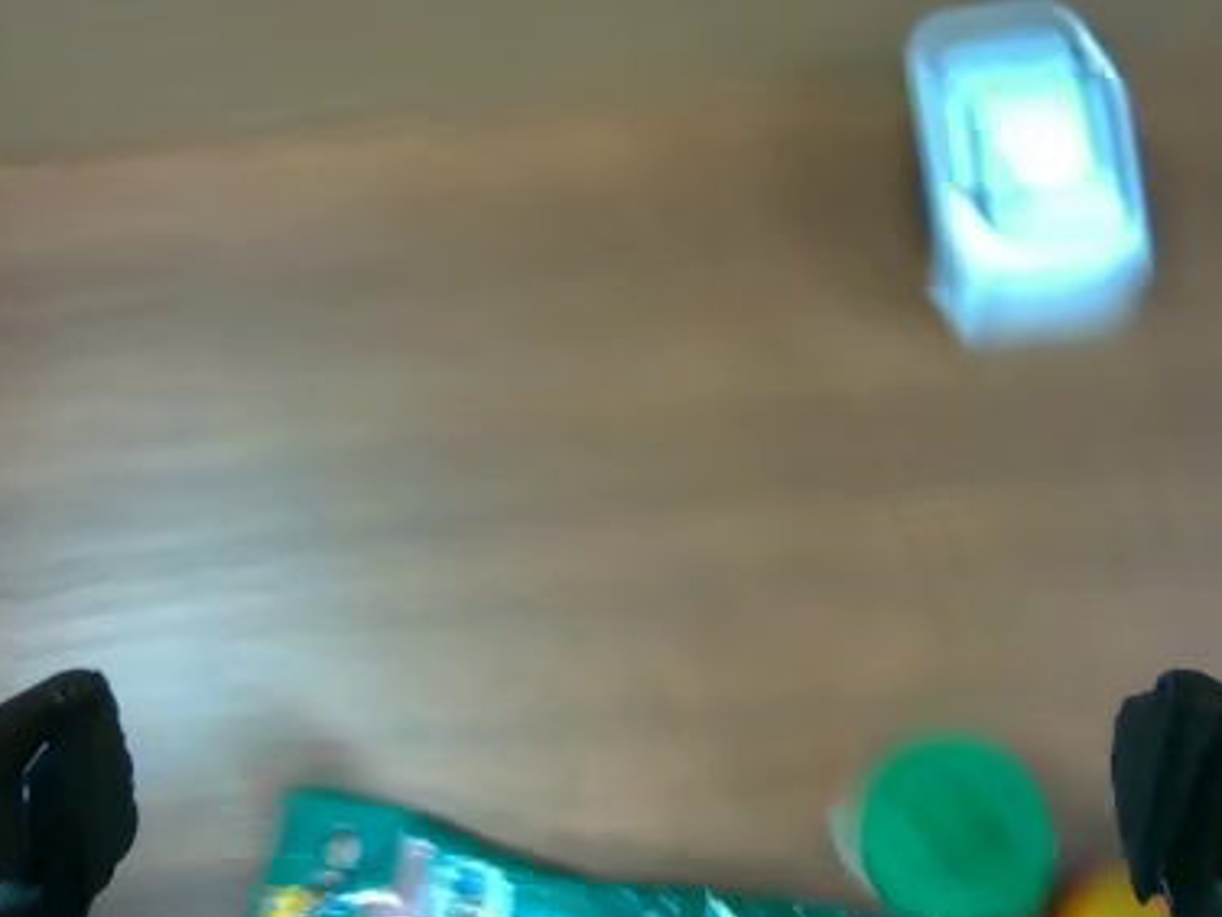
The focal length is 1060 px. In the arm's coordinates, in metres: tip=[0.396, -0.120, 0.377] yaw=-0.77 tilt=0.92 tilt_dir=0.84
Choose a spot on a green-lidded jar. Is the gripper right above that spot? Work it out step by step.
Green-lidded jar: at (944, 834)
Going straight down, the gripper lands at: (681, 845)
Offset right in the image ≈ 0.092 m
Offset up in the image ≈ 0.001 m
Image right, in the arm's axes = (cos(yaw), sin(yaw)) = (cos(-0.77), sin(-0.77)) = (0.718, -0.696)
Image up, in the arm's axes = (-sin(yaw), cos(yaw)) = (0.696, 0.718)
Move = offset right × image right + offset up × image up = 0.092 × (0.718, -0.696) + 0.001 × (0.696, 0.718) = (0.067, -0.063) m
New position = tip + move = (0.396, -0.120) + (0.067, -0.063) = (0.463, -0.183) m
Length of the move = √(0.067² + (-0.063)²) = 0.092 m
Lined up (within 0.02 m)? 0.092 ≥ 0.02, so no
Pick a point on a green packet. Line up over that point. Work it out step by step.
Green packet: at (381, 873)
Going straight down, the gripper lands at: (681, 845)
Offset right in the image ≈ -0.123 m
Offset up in the image ≈ -0.012 m
Image right, in the arm's axes = (cos(yaw), sin(yaw)) = (cos(-0.77), sin(-0.77)) = (0.718, -0.696)
Image up, in the arm's axes = (-sin(yaw), cos(yaw)) = (0.696, 0.718)
Move = offset right × image right + offset up × image up = -0.123 × (0.718, -0.696) + (-0.012) × (0.696, 0.718) = (-0.097, 0.077) m
New position = tip + move = (0.396, -0.120) + (-0.097, 0.077) = (0.299, -0.043) m
Length of the move = √((-0.097)² + 0.077²) = 0.124 m
Already lined up (within 0.02 m)? 0.124 ≥ 0.02, so no
